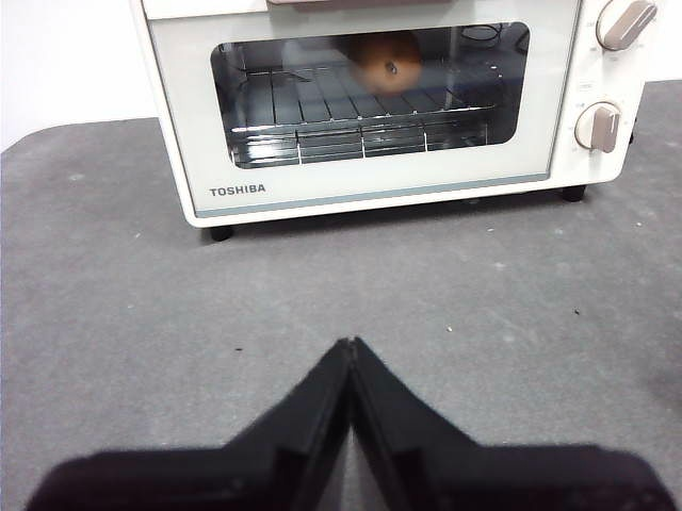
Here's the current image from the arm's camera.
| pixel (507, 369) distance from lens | 0.273 meters |
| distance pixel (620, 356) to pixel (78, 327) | 0.338 meters |
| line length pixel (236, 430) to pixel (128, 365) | 0.089 meters |
